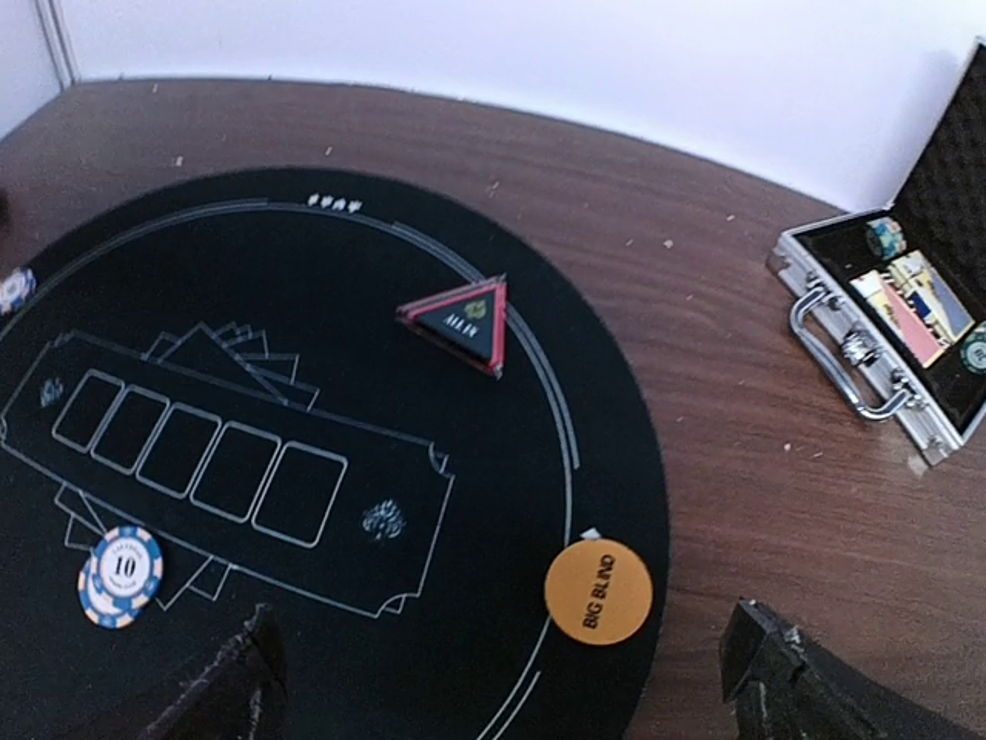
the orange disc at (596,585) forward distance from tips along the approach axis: 9 cm.
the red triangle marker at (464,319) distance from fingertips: 21 cm.
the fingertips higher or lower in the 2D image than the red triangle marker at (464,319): Lower.
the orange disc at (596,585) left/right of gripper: Right.
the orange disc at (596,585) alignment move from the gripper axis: 4 cm right; 9 cm down.
